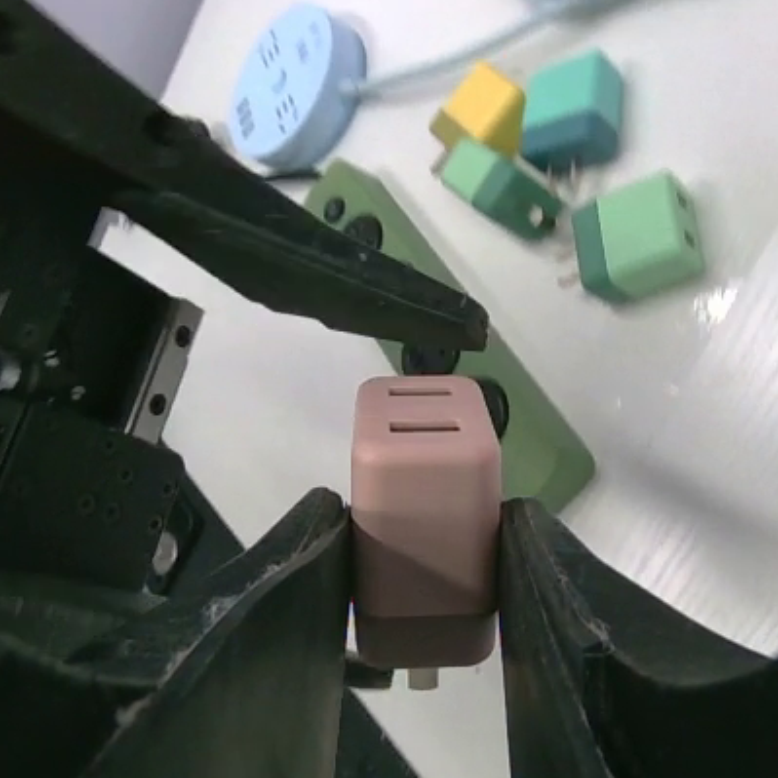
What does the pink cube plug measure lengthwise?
5.7 centimetres
